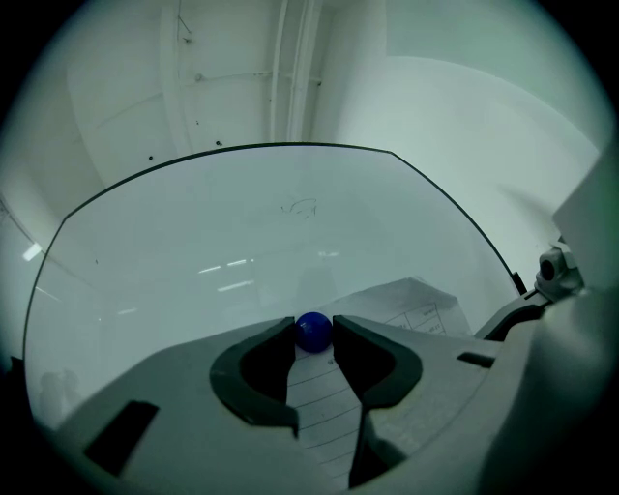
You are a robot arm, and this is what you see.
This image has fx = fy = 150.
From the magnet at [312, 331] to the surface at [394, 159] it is 559 mm.
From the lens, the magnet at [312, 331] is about 98 mm away.
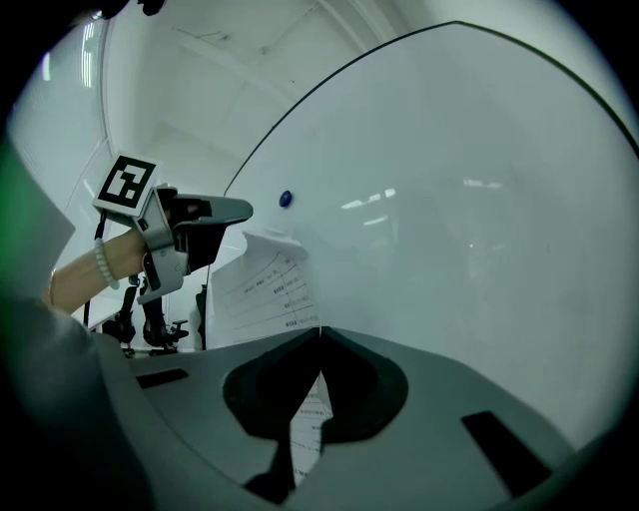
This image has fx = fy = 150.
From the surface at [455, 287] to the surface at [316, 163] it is 231 mm.
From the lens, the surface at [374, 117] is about 152 mm away.
